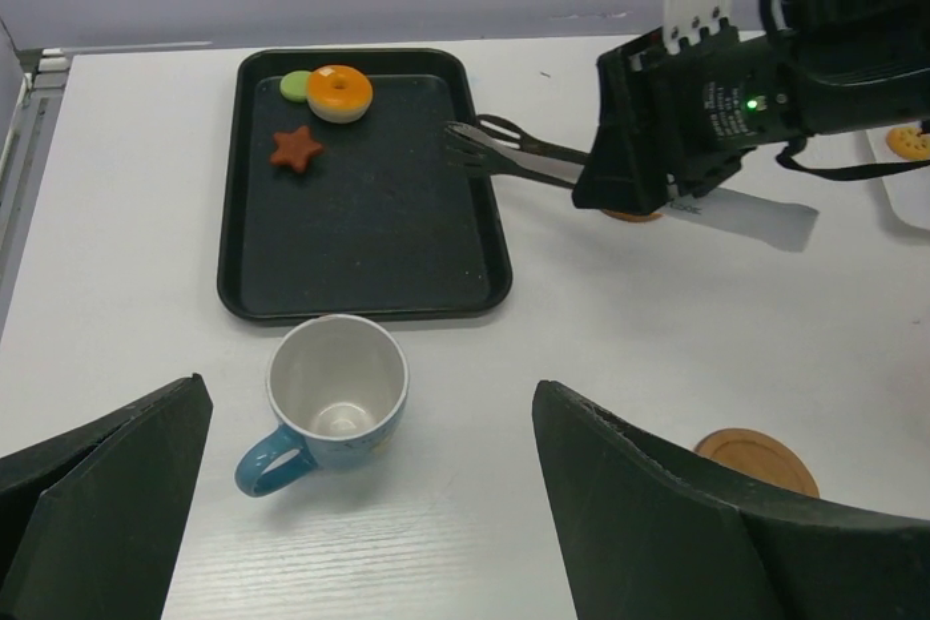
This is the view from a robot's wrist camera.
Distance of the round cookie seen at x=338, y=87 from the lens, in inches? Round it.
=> About 23 inches
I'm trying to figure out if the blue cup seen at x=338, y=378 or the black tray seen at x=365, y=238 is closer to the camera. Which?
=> The blue cup
